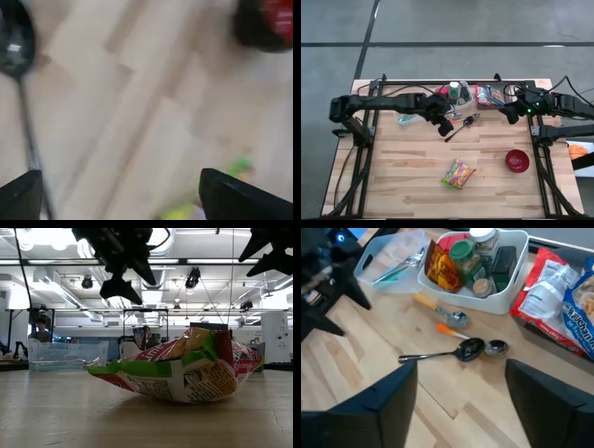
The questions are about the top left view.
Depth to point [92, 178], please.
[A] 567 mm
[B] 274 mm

B

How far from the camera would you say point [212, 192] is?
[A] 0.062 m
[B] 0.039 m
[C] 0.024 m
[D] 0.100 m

D

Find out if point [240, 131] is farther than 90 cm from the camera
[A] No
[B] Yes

A

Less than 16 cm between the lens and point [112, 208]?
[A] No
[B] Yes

A

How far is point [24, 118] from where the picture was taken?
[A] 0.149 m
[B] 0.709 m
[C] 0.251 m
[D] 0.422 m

C

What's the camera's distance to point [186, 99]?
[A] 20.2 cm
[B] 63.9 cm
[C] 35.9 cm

C

